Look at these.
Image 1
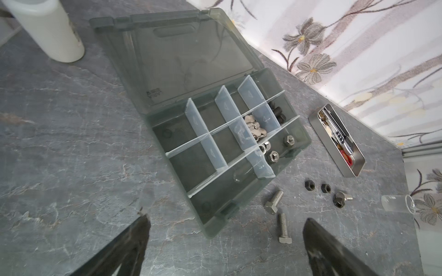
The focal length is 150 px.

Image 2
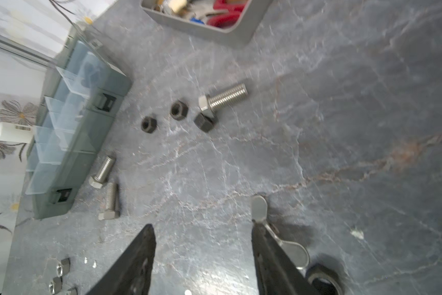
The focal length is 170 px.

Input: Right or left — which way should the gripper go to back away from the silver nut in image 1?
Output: left
